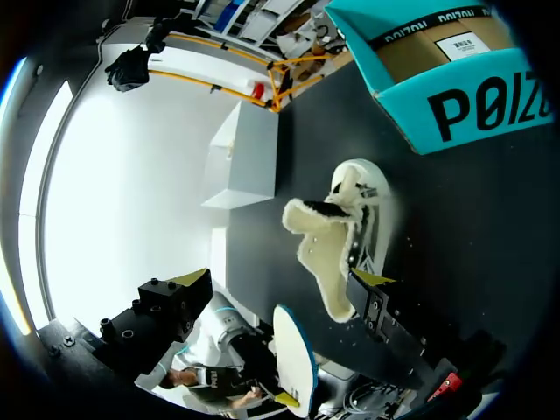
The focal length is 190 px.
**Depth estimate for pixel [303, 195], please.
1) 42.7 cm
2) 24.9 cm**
1) 42.7 cm

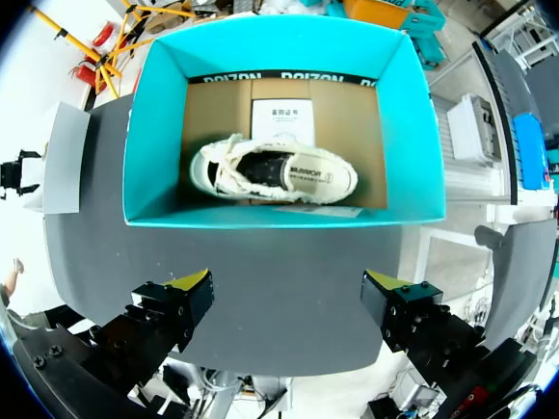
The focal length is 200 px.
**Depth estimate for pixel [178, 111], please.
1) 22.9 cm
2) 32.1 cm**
2) 32.1 cm

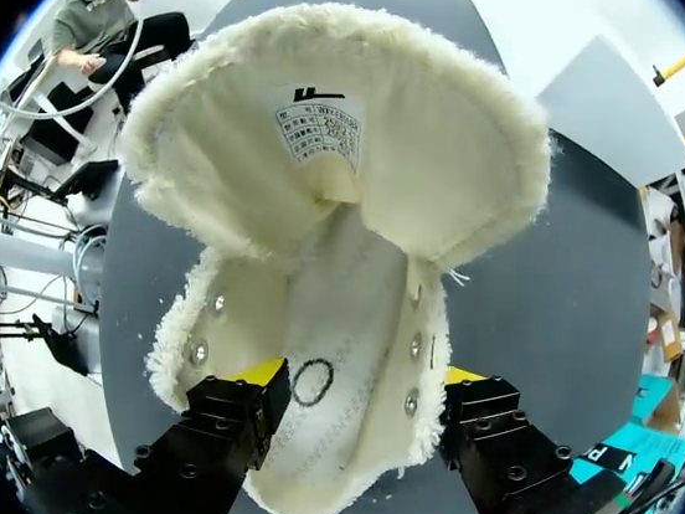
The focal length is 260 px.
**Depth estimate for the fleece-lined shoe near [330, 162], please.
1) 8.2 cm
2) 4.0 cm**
1) 8.2 cm

